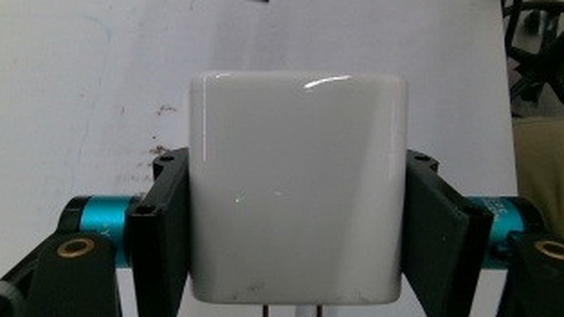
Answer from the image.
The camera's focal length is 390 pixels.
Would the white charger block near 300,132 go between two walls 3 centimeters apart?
no
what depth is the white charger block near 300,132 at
about 87 millimeters
